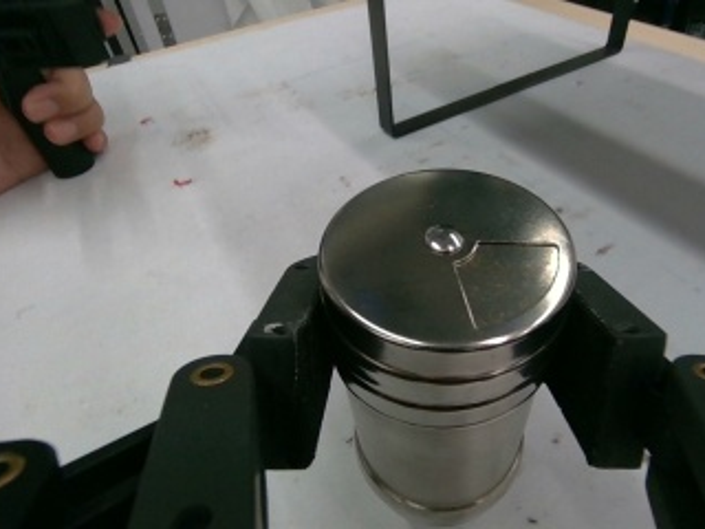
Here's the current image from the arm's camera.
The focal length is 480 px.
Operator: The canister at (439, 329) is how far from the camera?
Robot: 66 millimeters
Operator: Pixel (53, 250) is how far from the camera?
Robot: 254 millimeters
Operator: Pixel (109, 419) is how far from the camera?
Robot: 177 millimeters
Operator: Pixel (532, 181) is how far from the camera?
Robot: 246 millimeters
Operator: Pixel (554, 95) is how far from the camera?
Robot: 314 millimeters
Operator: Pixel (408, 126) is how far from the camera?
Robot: 297 millimeters
